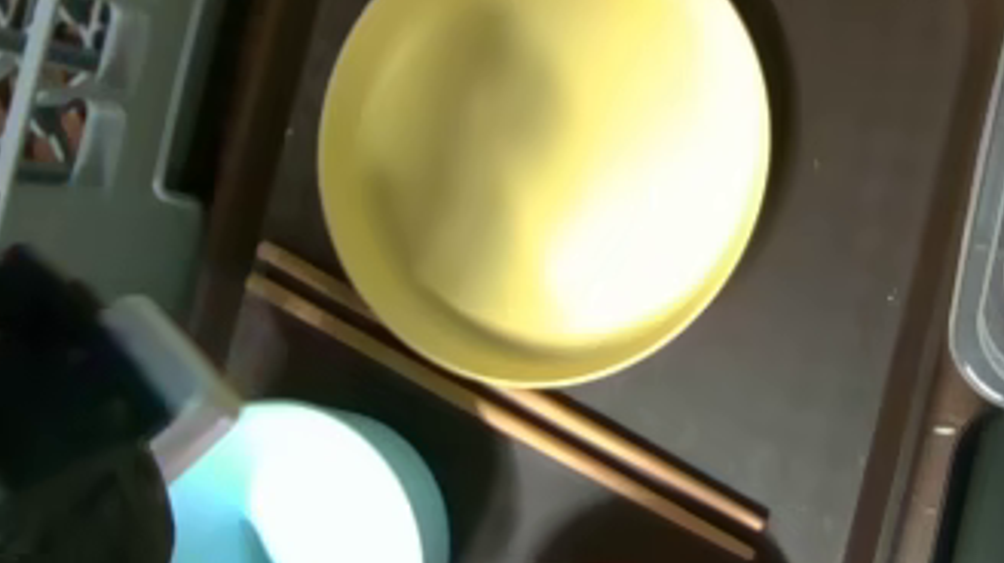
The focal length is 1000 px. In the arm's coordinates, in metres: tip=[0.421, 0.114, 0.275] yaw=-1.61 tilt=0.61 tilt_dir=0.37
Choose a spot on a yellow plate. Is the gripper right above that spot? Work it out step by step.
Yellow plate: pixel (543, 169)
Going straight down, the gripper lands at: (856, 360)
Offset right in the picture ≈ -0.122 m
Offset up in the picture ≈ 0.072 m
Picture right, in the arm's axes = (cos(yaw), sin(yaw)) = (cos(-1.61), sin(-1.61)) = (-0.039, -0.999)
Picture up, in the arm's axes = (-sin(yaw), cos(yaw)) = (0.999, -0.039)
Move = offset right · picture right + offset up · picture up = -0.122 · (-0.039, -0.999) + 0.072 · (0.999, -0.039) = (0.077, 0.119) m
Goal = tip + move = (0.421, 0.114) + (0.077, 0.119) = (0.498, 0.233) m
Length of the move = √(0.077² + 0.119²) = 0.142 m
Lined up (within 0.02 m)? 0.142 ≥ 0.02, so no
